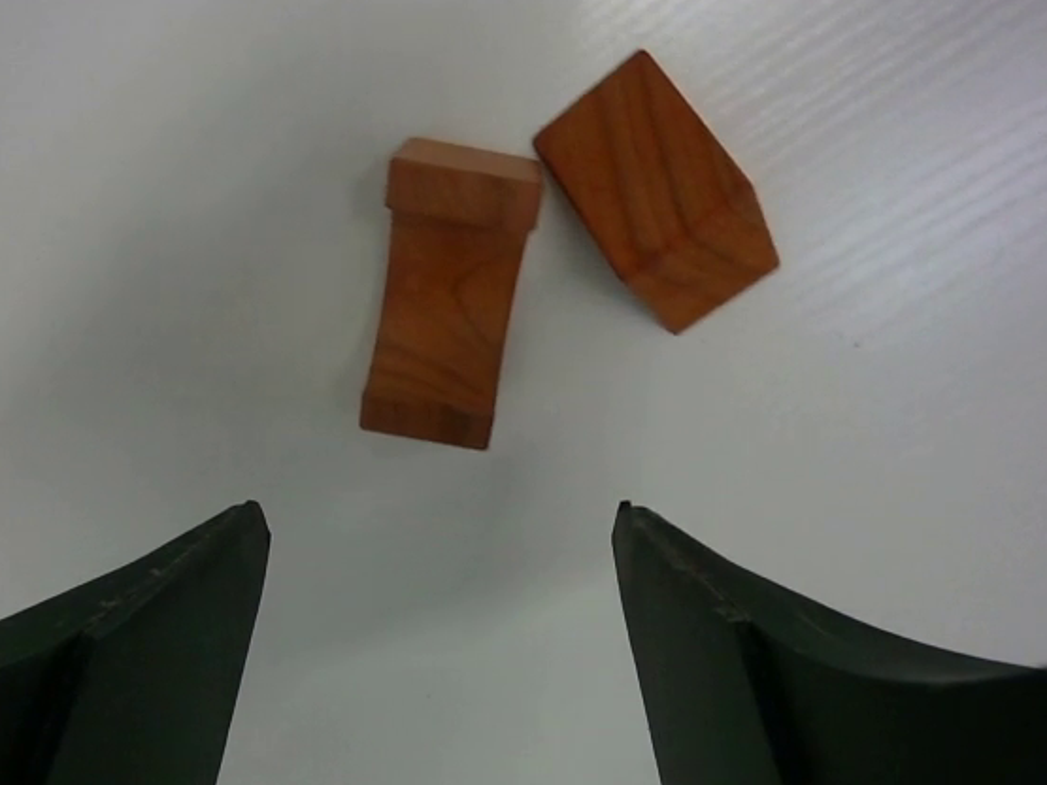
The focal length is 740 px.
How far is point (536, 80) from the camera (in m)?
0.16
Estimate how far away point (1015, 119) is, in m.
0.15
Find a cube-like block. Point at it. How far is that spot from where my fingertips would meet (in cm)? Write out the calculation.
Where the fingertips would meet: pixel (435, 519), depth ≈ 14.9 cm
Cube-like block: pixel (655, 189), depth ≈ 14.5 cm
Ahead = object depth - fingertip depth = 14.5 - 14.9 = -0.4 cm
Right of the fingertips ≈ 4.3 cm
Down from the fingertips ≈ -6.5 cm
Total distance = √(ahead² + right² + down²) = √((-0.4)² + 4.3² + (-6.5)²) = 7.8 cm
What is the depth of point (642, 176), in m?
0.15
